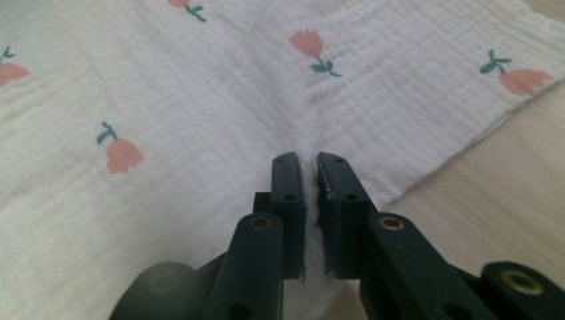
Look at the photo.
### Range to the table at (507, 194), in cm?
It's about 11.0 cm away.

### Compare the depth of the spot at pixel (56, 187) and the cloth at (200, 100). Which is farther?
The cloth at (200, 100) lies farther out.

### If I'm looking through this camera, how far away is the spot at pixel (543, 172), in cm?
The depth is 11.3 cm.

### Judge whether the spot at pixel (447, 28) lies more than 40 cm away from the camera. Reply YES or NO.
NO

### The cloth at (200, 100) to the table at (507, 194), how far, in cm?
Around 13.3 cm.

